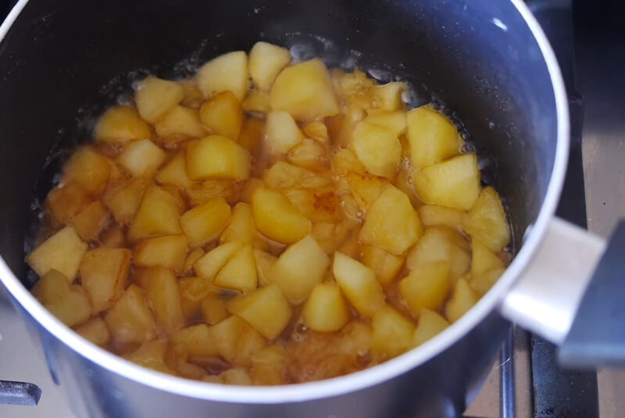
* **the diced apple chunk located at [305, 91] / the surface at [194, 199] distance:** 5.9 centimeters
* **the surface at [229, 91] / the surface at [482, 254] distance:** 12.1 centimeters
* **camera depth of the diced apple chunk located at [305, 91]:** 39.4 centimeters
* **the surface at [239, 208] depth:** 37.1 centimeters
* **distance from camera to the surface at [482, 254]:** 35.3 centimeters
